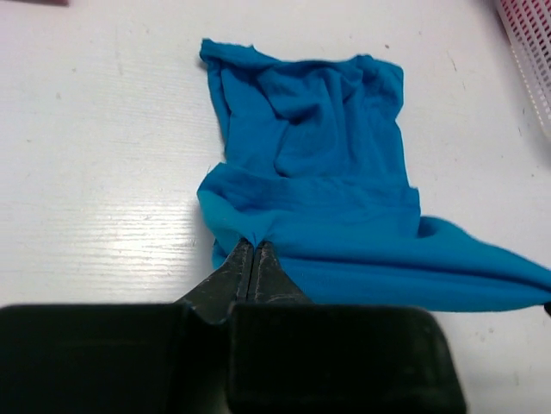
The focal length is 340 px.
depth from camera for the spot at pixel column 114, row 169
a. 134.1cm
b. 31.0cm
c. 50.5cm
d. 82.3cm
b.
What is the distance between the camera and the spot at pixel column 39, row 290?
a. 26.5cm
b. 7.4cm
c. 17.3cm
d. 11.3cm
a.
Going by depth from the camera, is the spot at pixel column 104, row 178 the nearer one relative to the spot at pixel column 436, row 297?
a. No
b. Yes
a.
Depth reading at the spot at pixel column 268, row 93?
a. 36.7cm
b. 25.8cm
a.
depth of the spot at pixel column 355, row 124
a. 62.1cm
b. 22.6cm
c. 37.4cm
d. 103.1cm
c.
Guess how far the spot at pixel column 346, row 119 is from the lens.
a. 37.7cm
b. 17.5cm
a.
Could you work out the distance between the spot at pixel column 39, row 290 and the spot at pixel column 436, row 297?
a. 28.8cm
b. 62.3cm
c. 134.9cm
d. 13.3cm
a.
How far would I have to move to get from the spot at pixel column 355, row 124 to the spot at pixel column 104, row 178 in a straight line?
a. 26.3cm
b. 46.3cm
a.
